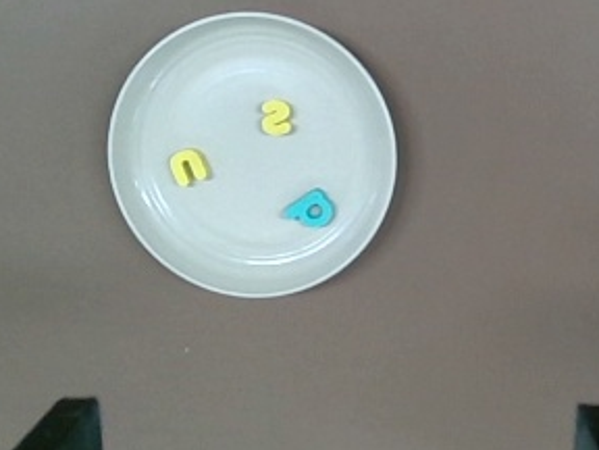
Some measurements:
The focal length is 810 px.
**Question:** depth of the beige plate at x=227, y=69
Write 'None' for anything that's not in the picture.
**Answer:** 56 centimetres

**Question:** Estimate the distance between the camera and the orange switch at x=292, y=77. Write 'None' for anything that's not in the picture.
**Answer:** None

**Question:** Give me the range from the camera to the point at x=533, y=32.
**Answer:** 53 centimetres

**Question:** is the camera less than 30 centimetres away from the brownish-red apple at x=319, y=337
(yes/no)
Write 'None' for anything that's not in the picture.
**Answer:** None

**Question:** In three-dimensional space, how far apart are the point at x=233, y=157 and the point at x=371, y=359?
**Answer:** 18 centimetres

